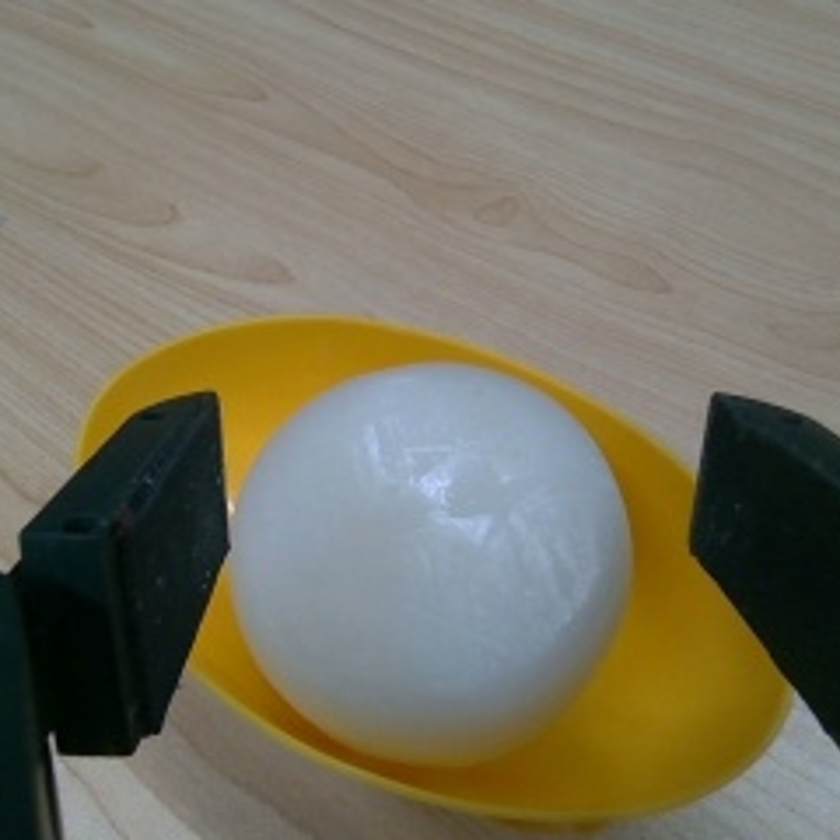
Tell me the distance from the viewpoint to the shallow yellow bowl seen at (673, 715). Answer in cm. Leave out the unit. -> 11.9
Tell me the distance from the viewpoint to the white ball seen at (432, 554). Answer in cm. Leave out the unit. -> 11.3
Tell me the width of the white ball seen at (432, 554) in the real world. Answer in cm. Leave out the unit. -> 6.3
